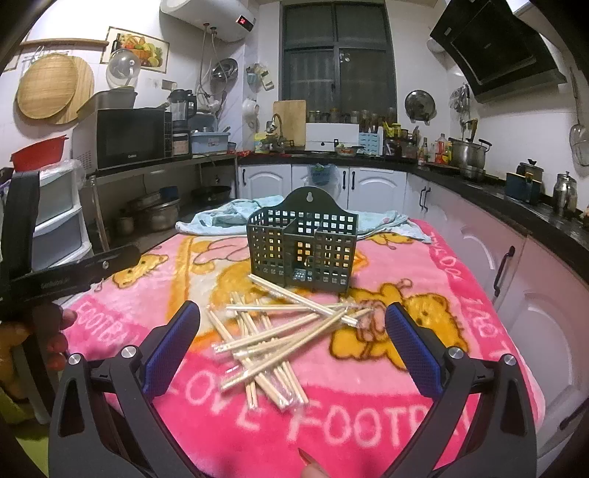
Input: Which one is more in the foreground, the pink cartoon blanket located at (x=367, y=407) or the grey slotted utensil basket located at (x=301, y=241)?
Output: The pink cartoon blanket.
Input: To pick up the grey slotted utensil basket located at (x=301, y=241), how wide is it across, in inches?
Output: Approx. 6.9 in.
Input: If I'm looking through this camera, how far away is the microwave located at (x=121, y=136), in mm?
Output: Approx. 677 mm.
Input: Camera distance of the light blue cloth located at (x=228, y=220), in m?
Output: Approx. 0.673 m.
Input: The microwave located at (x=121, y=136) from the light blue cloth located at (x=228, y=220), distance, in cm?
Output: Approx. 65.1 cm.
